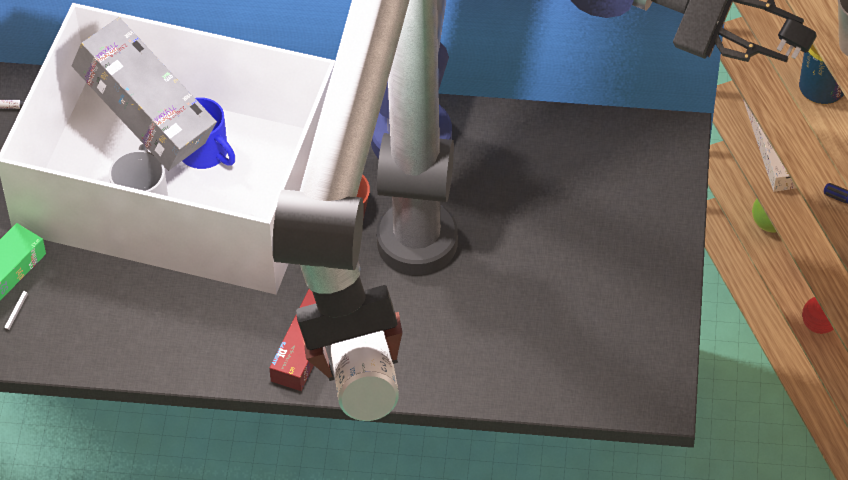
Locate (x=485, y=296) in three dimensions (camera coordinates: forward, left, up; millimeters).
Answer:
(3881, -87, -80)

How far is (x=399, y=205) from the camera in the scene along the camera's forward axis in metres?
3.822

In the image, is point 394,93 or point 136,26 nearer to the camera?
point 394,93

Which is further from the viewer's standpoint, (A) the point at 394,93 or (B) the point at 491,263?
(B) the point at 491,263

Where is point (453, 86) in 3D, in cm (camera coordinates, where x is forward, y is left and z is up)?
(429.1, -4.6, 24.0)

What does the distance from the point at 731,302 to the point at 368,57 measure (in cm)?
177.2

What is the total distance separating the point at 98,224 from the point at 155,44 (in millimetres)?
300

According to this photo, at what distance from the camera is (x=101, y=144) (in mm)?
4045

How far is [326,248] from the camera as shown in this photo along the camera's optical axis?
3.218 metres

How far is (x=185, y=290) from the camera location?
3.893 meters

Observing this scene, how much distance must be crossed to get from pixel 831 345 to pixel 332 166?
63.91 inches

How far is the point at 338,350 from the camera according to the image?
3380 millimetres

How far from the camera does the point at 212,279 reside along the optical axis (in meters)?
3.903

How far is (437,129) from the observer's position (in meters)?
3.699

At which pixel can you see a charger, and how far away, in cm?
[796,37], 364.6 cm

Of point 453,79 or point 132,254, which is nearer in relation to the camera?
point 132,254

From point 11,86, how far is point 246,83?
0.374 meters

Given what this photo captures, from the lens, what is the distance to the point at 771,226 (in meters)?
4.729
